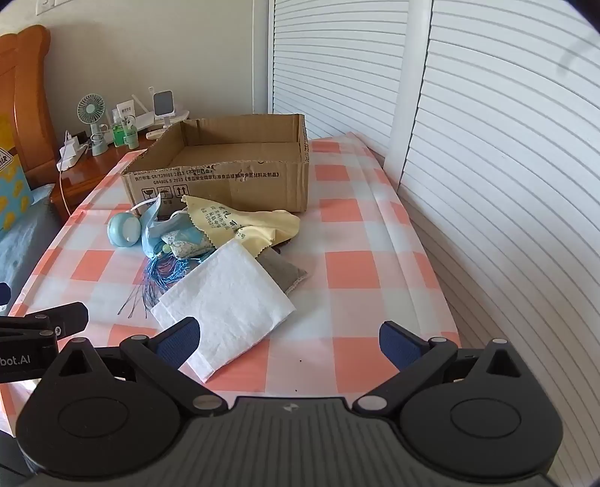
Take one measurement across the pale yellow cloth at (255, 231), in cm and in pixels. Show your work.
Real span ≈ 11.3 cm
Edge pixels: (192, 222), (292, 237)
Apparent span = √((292 − 192)² + (237 − 222)²) = 101 px
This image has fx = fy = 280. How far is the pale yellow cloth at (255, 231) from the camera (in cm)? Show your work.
Depth = focal length × real span / apparent span = 280 × 11.3 / 101 = 31.3 cm
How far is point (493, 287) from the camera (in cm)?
34.1
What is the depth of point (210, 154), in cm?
48.8
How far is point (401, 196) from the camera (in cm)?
48.7
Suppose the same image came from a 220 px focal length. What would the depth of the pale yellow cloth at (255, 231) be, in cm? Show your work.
Depth = focal length × real span / apparent span = 220 × 11.3 / 101 = 24.6 cm
